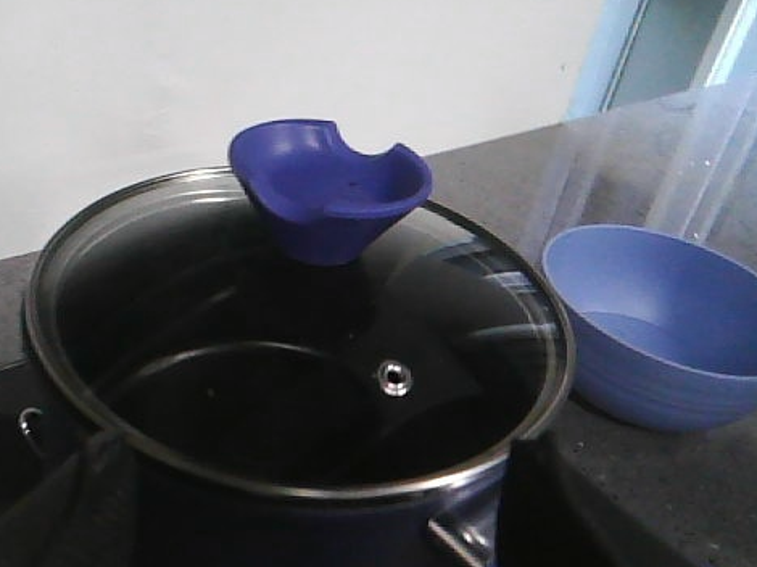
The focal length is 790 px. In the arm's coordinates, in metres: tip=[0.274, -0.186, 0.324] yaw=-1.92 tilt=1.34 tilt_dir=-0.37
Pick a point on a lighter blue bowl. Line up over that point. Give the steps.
Lighter blue bowl: pixel (690, 339)
Going straight down, the gripper lands: below the image
Offset right in the image ~ 0.255 m
Offset up in the image ~ 0.310 m
Image right, in the arm's axes = (cos(yaw), sin(yaw)) = (cos(-1.92), sin(-1.92)) = (-0.342, -0.940)
Image up, in the arm's axes = (-sin(yaw), cos(yaw)) = (0.940, -0.342)
Move = offset right * image right + offset up * image up = 0.255 * (-0.342, -0.940) + 0.310 * (0.940, -0.342) = (0.204, -0.346) m
New position = tip + move = (0.274, -0.186) + (0.204, -0.346) = (0.478, -0.532) m
Distance to move = sqrt(0.204**2 + (-0.346)**2) = 0.402 m
Lined up to begin with (within 0.02 m)? 0.402 >= 0.02, so no
